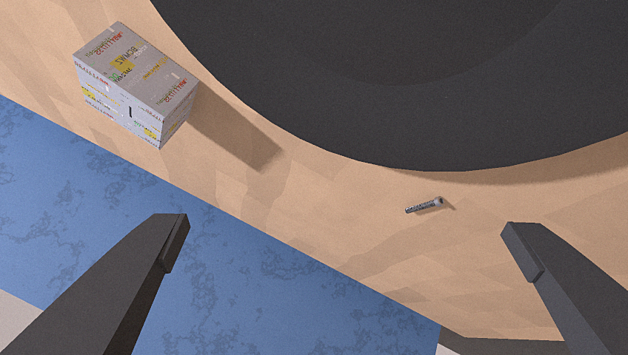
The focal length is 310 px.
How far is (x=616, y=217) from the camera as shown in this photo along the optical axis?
7.08 inches

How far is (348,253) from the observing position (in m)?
0.405

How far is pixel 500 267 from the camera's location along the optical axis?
0.276m

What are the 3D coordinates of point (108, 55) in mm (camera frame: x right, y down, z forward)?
(-139, -83, 211)

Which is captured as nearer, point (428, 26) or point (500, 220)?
point (428, 26)

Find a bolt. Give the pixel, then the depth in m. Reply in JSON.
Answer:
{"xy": [434, 202], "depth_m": 0.229}

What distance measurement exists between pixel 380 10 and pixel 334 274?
19.74 inches

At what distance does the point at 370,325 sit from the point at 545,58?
1.724ft

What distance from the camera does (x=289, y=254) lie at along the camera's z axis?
56.6cm

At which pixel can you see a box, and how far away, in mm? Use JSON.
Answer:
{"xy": [135, 84], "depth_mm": 214}

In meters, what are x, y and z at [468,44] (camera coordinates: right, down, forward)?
(0.066, -0.057, 0.133)

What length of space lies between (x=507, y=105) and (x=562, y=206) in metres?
0.095

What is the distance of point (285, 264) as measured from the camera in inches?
21.91

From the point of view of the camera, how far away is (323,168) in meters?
0.266

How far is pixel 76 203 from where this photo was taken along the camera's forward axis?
0.515 metres

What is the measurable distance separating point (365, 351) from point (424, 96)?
500 millimetres

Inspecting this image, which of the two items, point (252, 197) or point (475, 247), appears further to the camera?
point (252, 197)

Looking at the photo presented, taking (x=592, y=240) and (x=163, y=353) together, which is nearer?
(x=592, y=240)

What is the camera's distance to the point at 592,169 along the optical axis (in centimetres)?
16.1
